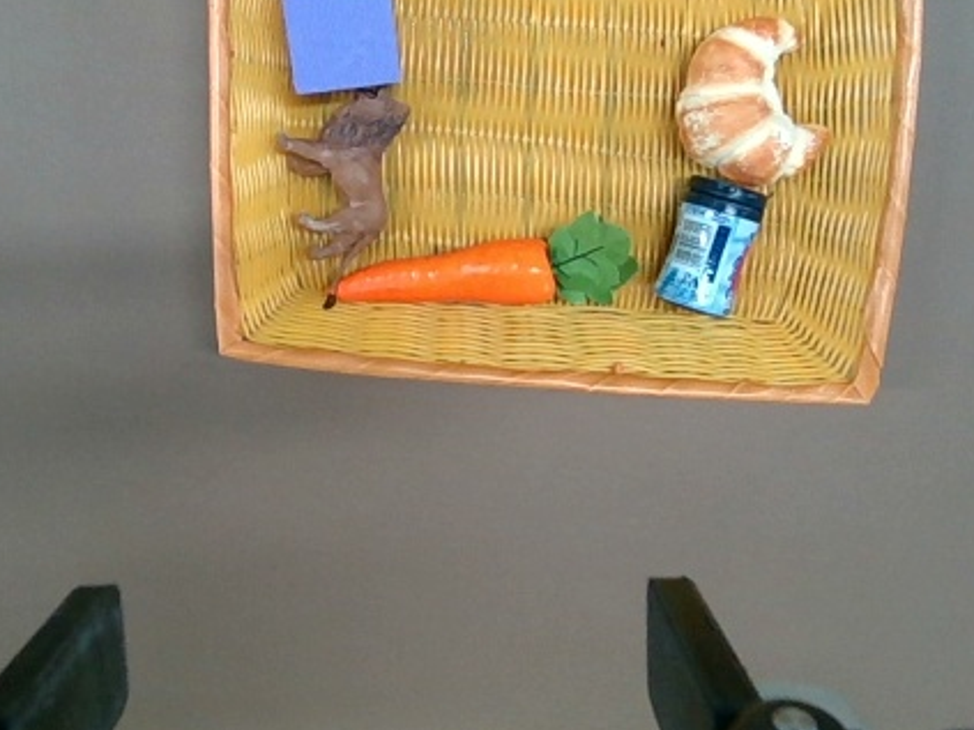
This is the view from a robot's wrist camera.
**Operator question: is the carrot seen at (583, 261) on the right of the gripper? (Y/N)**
Y

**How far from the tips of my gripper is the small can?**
Close to 0.413 meters.

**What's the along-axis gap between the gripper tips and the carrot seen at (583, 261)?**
It's 0.380 meters.

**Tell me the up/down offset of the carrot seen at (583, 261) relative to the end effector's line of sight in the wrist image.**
0.022 meters up.

